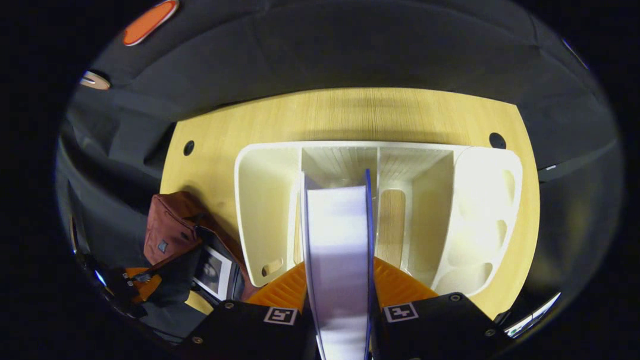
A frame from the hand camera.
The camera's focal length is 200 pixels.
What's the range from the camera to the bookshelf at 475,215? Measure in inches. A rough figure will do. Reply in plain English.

Around 6 inches.

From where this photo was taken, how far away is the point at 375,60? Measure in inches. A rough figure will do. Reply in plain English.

I'd say 9 inches.

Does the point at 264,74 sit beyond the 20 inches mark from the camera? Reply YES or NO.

NO

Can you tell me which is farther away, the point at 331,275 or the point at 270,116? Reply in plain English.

The point at 270,116 lies farther out.

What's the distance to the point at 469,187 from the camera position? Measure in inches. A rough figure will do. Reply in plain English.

6 inches or so.

